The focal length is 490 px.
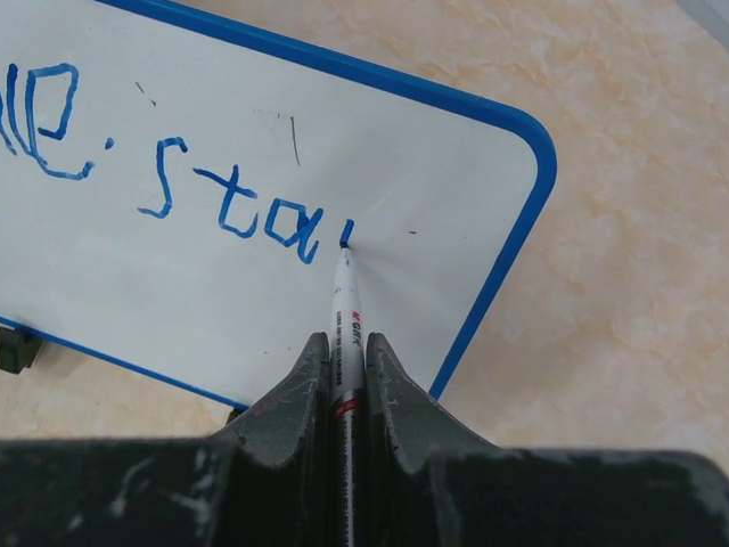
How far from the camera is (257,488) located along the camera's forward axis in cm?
3.8

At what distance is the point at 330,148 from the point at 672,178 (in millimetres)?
281

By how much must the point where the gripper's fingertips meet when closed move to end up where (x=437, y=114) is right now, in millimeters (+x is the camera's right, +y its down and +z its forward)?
(27, -72, 9)

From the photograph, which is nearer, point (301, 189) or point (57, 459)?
point (57, 459)

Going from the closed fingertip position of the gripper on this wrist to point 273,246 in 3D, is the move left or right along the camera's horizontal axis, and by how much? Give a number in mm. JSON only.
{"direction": "left", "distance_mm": 35}

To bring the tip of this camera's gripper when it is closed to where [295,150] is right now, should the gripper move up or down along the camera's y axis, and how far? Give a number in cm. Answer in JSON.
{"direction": "up", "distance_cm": 6.6}

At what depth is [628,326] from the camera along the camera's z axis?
0.325 meters

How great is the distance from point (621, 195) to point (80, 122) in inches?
12.75

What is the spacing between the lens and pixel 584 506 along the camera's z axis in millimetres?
31

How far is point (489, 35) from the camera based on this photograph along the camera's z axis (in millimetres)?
356

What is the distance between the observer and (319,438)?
0.072 meters

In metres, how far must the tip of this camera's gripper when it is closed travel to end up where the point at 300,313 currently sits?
0.082

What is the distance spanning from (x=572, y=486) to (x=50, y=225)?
26.7 cm

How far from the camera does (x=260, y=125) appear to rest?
0.577 ft

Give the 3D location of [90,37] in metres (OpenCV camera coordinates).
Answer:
(-0.097, -0.084, 0.174)

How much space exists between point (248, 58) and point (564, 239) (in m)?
0.249

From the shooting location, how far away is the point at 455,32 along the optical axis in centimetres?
35.7

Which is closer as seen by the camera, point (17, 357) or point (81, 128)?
point (81, 128)

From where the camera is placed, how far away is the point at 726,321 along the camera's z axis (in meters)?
0.326

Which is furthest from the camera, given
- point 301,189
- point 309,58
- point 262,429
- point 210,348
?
point 210,348

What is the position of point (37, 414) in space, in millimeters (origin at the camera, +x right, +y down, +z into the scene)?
(-211, 91, 314)

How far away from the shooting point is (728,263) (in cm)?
33.1

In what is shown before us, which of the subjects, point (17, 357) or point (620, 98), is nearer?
point (17, 357)

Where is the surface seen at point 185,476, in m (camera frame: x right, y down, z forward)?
(-0.012, 0.013, 0.032)

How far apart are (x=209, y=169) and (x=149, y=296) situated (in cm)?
9.1

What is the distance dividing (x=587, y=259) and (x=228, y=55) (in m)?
0.266

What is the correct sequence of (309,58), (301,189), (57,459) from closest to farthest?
(57,459) → (309,58) → (301,189)
